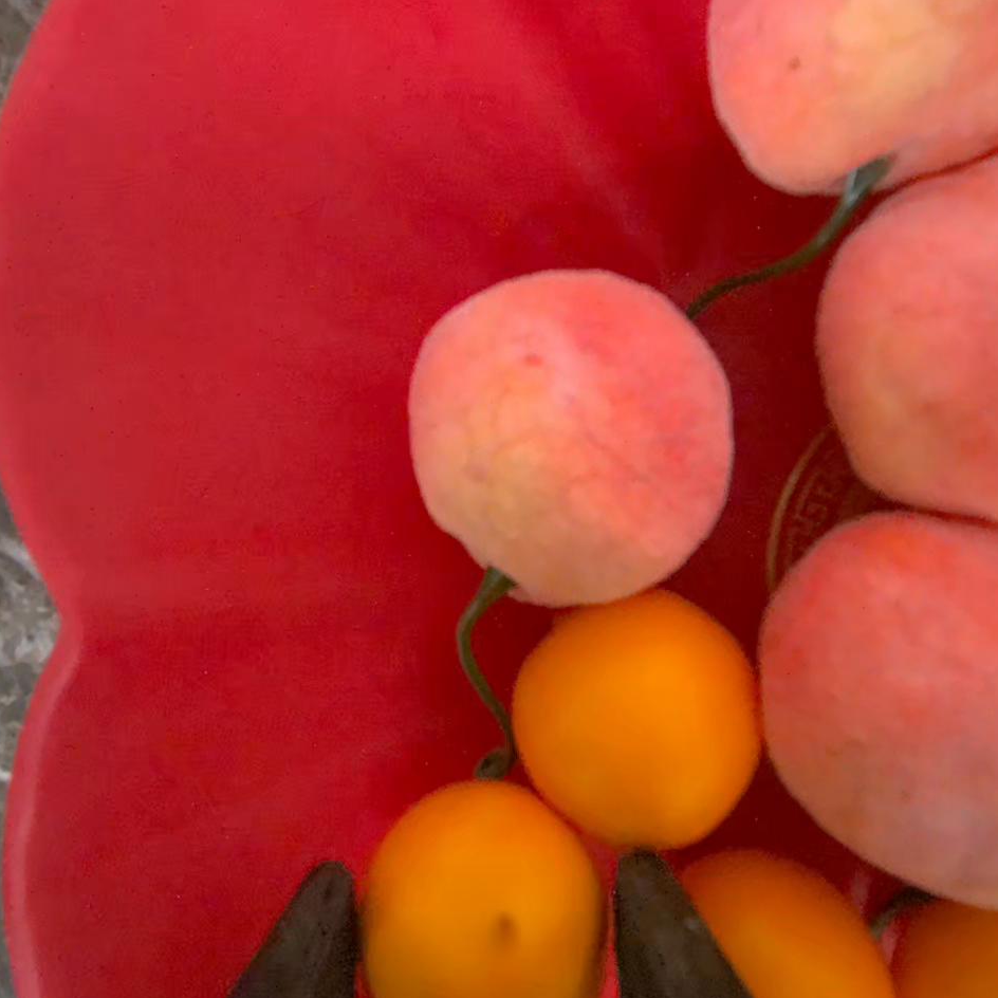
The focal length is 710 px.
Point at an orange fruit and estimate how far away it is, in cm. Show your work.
Location: (483, 939)
Opposite edges: (362, 937), (603, 937)
Apparent span = 603 - 362 = 241 px
Real span ≈ 2.9 cm
Distance from the camera = focal length · real span / apparent span = 710 · 2.9 / 241 = 8.5 cm
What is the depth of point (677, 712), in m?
0.087
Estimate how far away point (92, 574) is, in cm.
8.2
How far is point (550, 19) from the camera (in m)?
0.093
